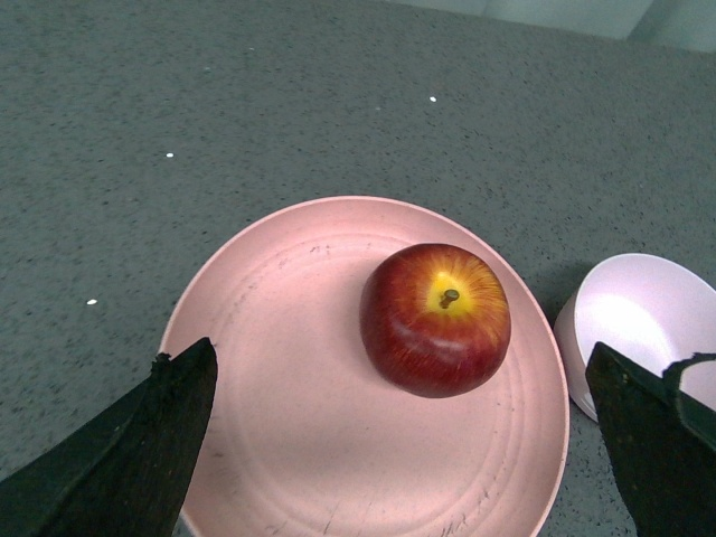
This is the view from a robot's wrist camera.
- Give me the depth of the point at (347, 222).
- about 28.8 cm
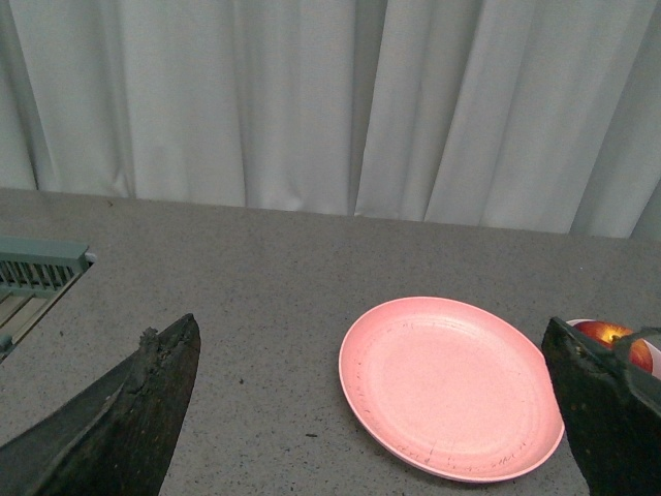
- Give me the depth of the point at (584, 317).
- about 55.0 cm
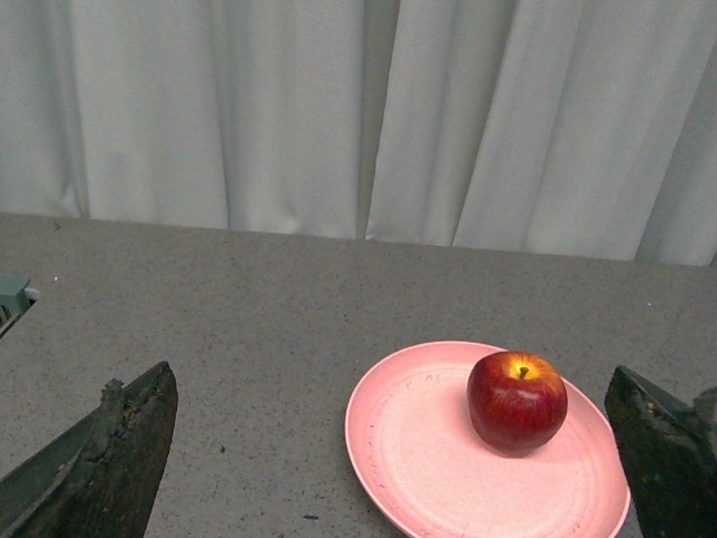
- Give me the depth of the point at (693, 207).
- about 72.7 cm
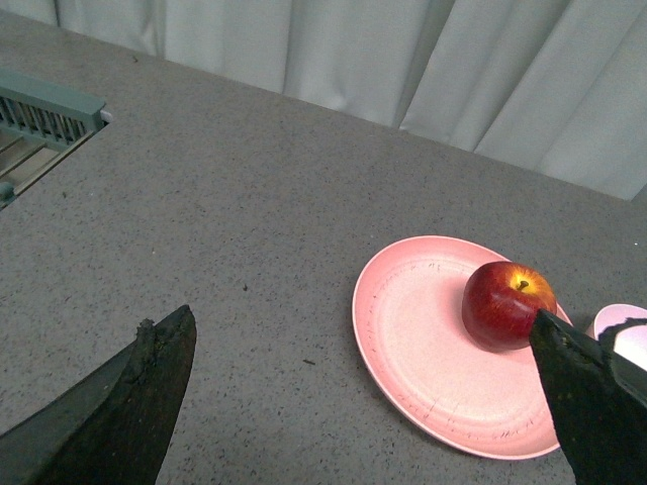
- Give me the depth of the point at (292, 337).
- about 36.0 cm
